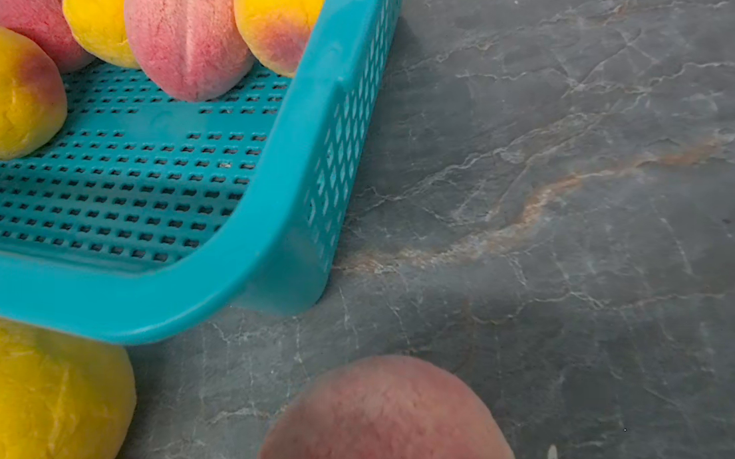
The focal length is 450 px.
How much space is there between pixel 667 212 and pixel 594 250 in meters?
0.031

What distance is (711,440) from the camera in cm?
14.3

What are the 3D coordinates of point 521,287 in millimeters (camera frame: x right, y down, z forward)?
(60, 20, 178)

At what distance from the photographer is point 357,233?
208 mm

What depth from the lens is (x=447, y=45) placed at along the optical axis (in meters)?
0.247

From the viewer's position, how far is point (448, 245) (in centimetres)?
19.3

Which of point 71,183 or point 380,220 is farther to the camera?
point 71,183

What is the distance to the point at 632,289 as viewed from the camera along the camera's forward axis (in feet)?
0.547

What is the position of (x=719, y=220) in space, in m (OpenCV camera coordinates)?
(0.131, -0.004, 0.168)

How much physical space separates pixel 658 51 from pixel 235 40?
8.35 inches

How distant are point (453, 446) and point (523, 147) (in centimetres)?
13.9

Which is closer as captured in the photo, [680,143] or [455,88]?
[680,143]

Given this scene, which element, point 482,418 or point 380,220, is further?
point 380,220

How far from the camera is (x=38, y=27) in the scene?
11.03 inches

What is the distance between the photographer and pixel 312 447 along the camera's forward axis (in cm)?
10.7

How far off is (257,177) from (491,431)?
82 mm

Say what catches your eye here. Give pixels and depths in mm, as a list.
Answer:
- teal basket (10,274): 102 mm
- pink peach (385,433): 104 mm

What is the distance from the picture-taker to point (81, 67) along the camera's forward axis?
1.037 ft
